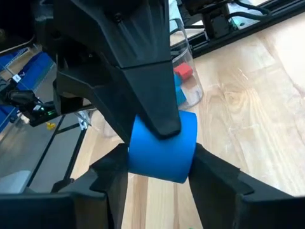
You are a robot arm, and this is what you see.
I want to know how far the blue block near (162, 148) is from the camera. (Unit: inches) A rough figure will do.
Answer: 4 inches
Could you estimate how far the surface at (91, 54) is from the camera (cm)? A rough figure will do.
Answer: 14 centimetres
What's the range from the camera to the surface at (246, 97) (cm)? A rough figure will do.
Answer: 34 centimetres
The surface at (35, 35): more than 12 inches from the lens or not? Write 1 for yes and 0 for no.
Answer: 0
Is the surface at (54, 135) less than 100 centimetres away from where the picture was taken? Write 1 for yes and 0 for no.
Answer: 0
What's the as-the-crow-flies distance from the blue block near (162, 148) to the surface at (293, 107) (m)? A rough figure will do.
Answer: 0.27 metres
